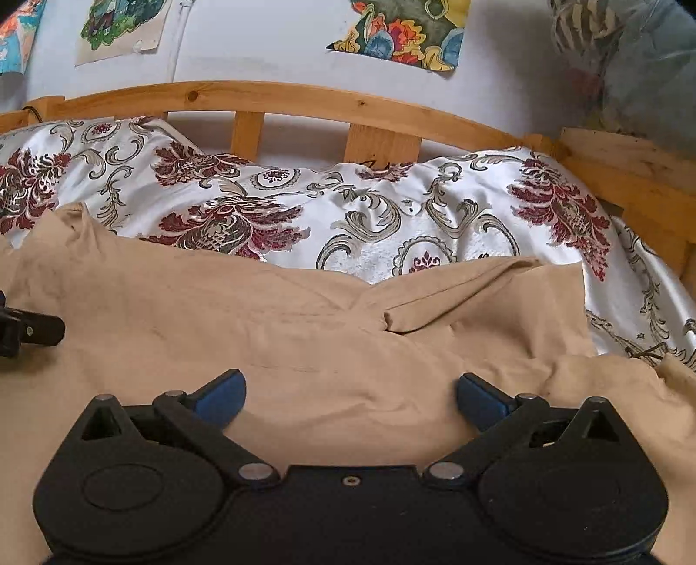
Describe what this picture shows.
A black gripper with blue-padded fingertips is in front of rumpled tan fabric and a shiny white cloth with a red and gold pattern, with a curved wooden rail and a pale wall with colourful pictures behind.
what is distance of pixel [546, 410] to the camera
78 millimeters
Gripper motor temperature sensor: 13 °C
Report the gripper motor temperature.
The gripper motor temperature is 13 °C.
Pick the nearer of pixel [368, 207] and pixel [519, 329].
pixel [519, 329]
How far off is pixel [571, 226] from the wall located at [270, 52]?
555 millimeters
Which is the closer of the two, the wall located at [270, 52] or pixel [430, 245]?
pixel [430, 245]
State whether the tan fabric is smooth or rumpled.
Rumpled
